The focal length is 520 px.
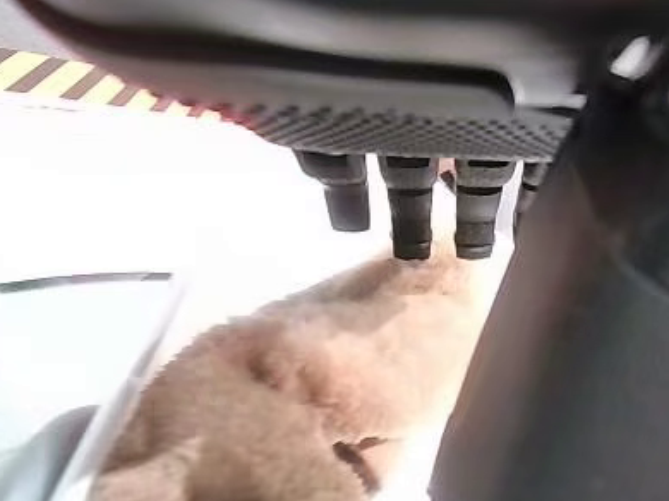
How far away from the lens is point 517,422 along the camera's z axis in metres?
0.065

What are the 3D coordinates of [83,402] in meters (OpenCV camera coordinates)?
(-0.095, 0.060, 0.224)

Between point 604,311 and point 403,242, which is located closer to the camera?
point 604,311

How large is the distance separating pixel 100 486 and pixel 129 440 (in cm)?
1.4

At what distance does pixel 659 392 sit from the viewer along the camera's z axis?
0.053 meters

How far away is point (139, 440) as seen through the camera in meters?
0.155

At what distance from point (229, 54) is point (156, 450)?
0.395 ft

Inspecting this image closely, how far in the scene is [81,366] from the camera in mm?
233

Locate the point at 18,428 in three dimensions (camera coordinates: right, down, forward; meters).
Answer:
(-0.110, 0.064, 0.208)

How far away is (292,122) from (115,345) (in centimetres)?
19.8

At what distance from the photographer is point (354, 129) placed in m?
0.078

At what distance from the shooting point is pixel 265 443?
0.146 metres

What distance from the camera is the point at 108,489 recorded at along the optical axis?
0.473ft

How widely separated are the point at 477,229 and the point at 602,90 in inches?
3.56

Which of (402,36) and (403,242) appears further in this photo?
(403,242)

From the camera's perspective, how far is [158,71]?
0.227 feet

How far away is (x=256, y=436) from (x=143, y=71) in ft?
0.347

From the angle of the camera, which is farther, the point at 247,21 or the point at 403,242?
the point at 403,242

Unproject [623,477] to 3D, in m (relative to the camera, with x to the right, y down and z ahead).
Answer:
(0.035, 0.028, 0.057)

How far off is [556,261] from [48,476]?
0.197 metres

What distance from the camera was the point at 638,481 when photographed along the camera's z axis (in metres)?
0.056
